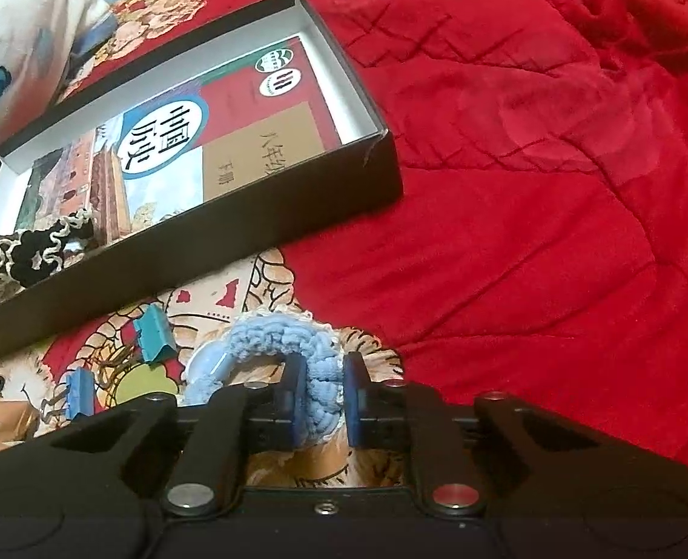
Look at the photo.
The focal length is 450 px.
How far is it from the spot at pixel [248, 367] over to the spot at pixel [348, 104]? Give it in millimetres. 163 mm
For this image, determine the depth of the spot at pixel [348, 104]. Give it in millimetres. 242 mm
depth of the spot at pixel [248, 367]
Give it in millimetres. 149 mm
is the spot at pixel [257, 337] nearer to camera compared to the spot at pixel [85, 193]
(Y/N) Y
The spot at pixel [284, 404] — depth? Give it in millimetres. 97 mm
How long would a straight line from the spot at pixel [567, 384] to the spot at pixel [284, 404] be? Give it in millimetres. 99 mm
